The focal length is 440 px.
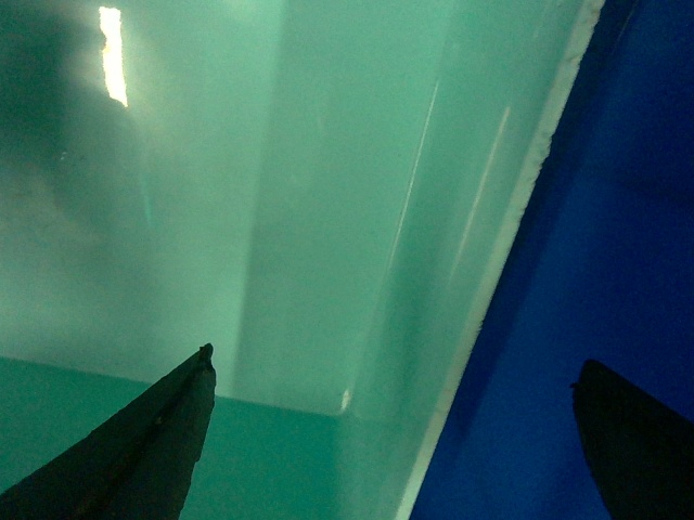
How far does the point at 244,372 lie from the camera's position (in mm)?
207

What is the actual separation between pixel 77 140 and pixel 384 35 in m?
0.125

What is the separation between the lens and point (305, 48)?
15.6cm

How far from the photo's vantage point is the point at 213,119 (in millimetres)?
166

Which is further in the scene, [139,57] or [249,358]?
[249,358]

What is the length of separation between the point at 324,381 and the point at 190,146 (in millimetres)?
120

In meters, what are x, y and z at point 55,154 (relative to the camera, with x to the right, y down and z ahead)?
(-0.119, -0.046, 0.171)

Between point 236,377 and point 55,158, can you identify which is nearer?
point 55,158

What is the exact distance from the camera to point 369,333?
196 mm

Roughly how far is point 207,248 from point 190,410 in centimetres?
11.1

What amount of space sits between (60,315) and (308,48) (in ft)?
0.524

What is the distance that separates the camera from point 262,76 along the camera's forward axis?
160mm

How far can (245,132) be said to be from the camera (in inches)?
6.60

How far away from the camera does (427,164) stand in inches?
6.31

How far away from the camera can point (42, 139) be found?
0.554 feet

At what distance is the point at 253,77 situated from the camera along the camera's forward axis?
0.526ft

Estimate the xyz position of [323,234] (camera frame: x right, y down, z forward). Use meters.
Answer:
(-0.013, -0.015, 0.182)

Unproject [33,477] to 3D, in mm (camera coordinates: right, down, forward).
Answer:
(-47, 31, 64)

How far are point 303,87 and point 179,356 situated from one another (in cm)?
13.3
